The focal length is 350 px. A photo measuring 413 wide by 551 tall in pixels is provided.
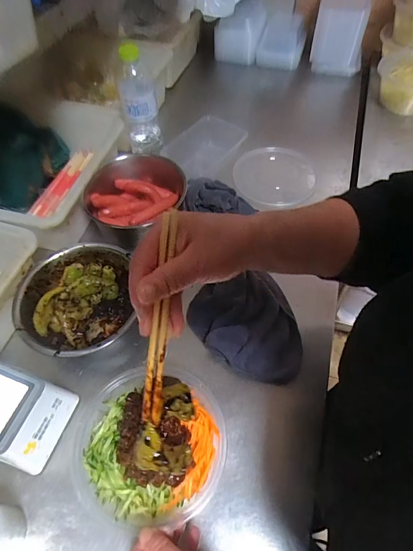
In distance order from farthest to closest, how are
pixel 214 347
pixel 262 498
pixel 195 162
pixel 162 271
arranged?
1. pixel 195 162
2. pixel 214 347
3. pixel 262 498
4. pixel 162 271

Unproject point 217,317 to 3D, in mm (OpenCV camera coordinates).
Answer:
(16, 62, 511)

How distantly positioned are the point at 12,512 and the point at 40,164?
0.52m

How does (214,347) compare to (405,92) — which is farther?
(405,92)

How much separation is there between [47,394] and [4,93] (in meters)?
0.61

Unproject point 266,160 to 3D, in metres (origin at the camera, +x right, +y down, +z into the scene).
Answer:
(0.126, -0.243, 0.741)

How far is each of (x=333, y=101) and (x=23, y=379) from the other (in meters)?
1.00

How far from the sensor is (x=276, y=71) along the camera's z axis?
962 millimetres

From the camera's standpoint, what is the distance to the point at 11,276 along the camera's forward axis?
1.551ft

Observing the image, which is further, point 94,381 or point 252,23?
point 252,23

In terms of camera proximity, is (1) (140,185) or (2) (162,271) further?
(1) (140,185)

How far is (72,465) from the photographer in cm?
44.7

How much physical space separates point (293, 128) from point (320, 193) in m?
0.42

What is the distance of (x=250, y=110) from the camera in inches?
40.59

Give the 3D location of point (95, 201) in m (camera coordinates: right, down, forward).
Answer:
(-0.190, -0.126, 0.602)

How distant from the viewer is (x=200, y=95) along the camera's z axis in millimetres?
1005

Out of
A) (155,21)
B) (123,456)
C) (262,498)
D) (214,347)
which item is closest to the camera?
(123,456)

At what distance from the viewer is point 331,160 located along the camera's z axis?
76.8cm

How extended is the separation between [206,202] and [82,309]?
0.899 ft

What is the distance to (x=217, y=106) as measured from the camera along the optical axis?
40.63 inches

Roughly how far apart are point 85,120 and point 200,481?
63.8cm

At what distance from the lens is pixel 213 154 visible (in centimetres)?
76.4

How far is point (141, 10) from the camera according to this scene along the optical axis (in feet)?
2.71
